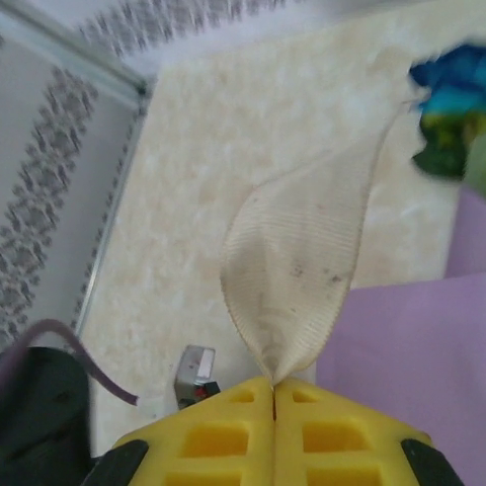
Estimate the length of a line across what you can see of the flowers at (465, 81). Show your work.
True size ≈ 4.1 cm
Edges: (465, 44), (465, 111)
Size in pixels = 111 − 44 = 67 px
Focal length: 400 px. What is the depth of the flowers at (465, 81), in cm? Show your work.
Depth = focal length × true size ÷ size in pixels = 400 × 4.1 ÷ 67 = 24.5 cm
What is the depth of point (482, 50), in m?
0.239
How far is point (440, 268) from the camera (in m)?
0.279
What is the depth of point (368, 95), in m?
0.349
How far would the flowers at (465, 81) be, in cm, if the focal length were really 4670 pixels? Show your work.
Depth = focal length × true size ÷ size in pixels = 4670 × 4.1 ÷ 67 = 285.8 cm
